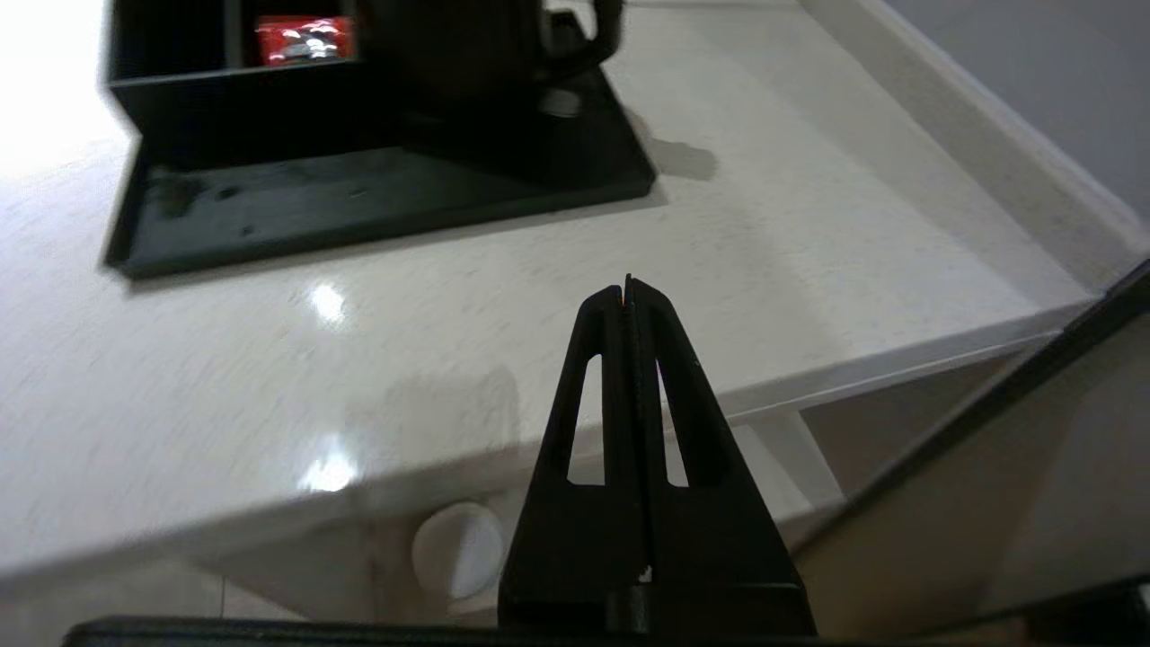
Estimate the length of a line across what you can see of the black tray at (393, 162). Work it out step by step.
True size ~ 34.3 cm
Edge pixels: (118, 208), (629, 124)
Apparent size = sqrt((629 - 118)**2 + (208 - 124)**2) = 518 px
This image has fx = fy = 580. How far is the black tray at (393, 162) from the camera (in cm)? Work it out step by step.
Depth = focal length * true size / apparent size = 580 * 34.3 / 518 = 38.4 cm
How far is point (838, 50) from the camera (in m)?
0.543
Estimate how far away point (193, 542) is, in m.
0.266
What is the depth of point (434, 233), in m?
0.378
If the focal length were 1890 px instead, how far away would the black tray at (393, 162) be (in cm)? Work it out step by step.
Depth = focal length * true size / apparent size = 1890 * 34.3 / 518 = 125.1 cm
